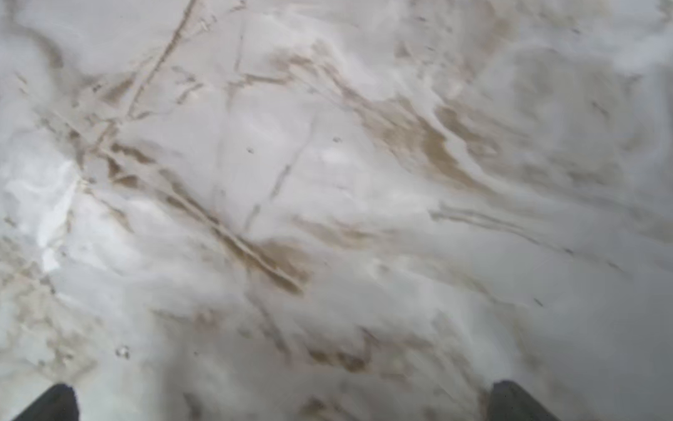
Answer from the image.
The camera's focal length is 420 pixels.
1. camera to the spot at (151, 329) distance pls
(Unit: millimetres) Just the number.
125
2. Of the spot at (187, 413) and the spot at (617, 157), is the latter farther from the camera? Reply YES or NO.
YES.
3. What is the distance between the camera and the spot at (377, 22)? (Unit: millimetres) Just the number.
153
4. Tell me how far it is between the spot at (496, 5) and the spot at (475, 12). (Unit: millimetres) Just the number.
8
5. How much distance separates the camera from the spot at (593, 126)? (Unit: millimetres) Just the number.
148
6. How much is the distance from the spot at (593, 126) to the spot at (187, 413)? (Unit: millimetres) Just the number.
151
7. the camera and the spot at (475, 12) less than 100 mm apart? Reply YES or NO.
NO.
